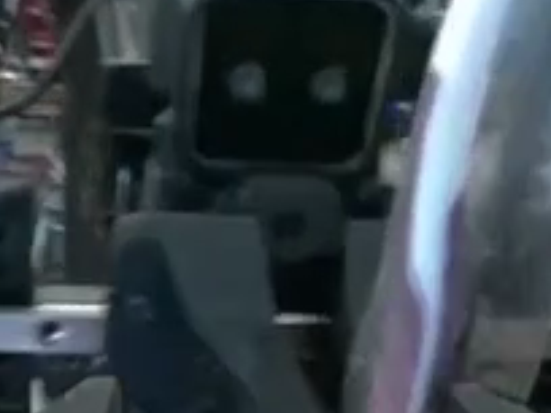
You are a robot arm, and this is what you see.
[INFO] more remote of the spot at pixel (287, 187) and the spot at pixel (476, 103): the spot at pixel (287, 187)
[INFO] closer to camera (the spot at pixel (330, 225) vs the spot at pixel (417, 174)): the spot at pixel (417, 174)
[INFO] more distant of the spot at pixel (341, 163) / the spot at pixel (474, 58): the spot at pixel (341, 163)
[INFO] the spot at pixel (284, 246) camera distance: 21.4 cm
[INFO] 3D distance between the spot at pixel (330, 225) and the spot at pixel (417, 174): 10.2 cm
